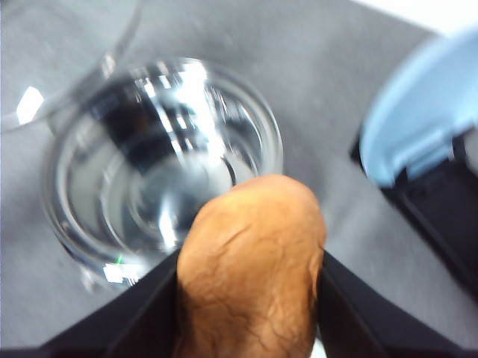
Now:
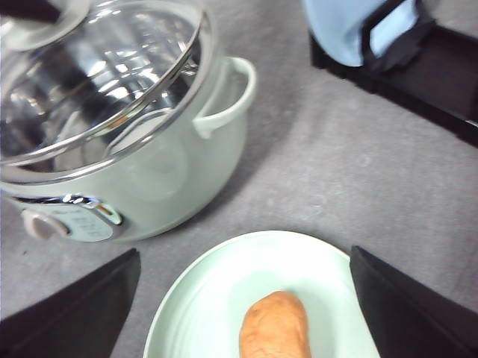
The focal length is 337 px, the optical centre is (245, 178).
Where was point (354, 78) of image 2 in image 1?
[382, 188]
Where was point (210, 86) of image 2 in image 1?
hidden
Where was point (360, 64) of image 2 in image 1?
[391, 182]
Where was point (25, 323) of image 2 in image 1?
on the gripper
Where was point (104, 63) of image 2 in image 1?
[166, 116]
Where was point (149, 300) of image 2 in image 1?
hidden
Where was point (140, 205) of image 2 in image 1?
hidden
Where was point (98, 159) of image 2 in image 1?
hidden
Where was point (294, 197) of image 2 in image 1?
hidden
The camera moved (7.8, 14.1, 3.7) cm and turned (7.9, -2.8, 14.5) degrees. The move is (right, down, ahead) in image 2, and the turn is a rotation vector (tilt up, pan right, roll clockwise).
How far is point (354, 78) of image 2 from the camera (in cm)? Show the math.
In image 1: (382, 188)
Lens distortion: small
Without the rotation = (382, 188) rotated by (-7.9, 2.8, -14.5) degrees = (406, 197)
Parallax in y = 197 - 78 = 119 px
Pixels from centre = 197 - 178 = 19 px
Depth = (focal length * move down - pixels from centre * move ahead) / parallax = (337 * 14.1 - 19 * 3.7) / 119 = (4751.7 - 70.3) / 119 = 4681.4 / 119 = 39.3 cm
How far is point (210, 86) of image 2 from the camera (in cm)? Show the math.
In image 1: hidden, so can't triangulate
Depth by eye ≈ 27.1 cm
